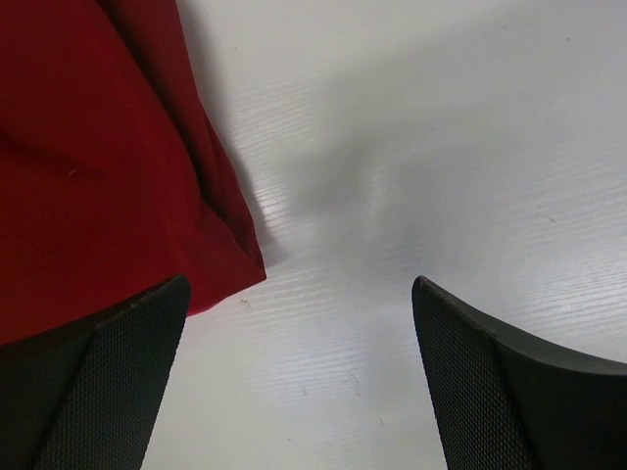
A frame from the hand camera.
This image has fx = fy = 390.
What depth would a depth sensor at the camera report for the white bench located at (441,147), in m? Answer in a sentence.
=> The range from the camera to the white bench located at (441,147) is 0.243 m.
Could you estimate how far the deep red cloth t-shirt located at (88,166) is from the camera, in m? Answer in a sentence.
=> The distance from the camera to the deep red cloth t-shirt located at (88,166) comes out to 0.215 m.
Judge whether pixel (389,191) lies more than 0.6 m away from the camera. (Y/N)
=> N
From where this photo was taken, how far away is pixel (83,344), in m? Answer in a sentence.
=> Seen from the camera, pixel (83,344) lies at a depth of 0.081 m.
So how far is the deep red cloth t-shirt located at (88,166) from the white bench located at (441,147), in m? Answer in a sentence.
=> The segment joining the deep red cloth t-shirt located at (88,166) and the white bench located at (441,147) has a length of 0.210 m.
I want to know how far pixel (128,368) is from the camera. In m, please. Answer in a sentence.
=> The scene depth at pixel (128,368) is 0.100 m.
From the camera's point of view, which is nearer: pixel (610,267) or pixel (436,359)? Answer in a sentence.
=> Between pixel (610,267) and pixel (436,359), the one that comes first in depth is pixel (436,359).
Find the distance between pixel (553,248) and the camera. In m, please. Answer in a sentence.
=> In this image, the depth of pixel (553,248) is roughly 0.250 m.
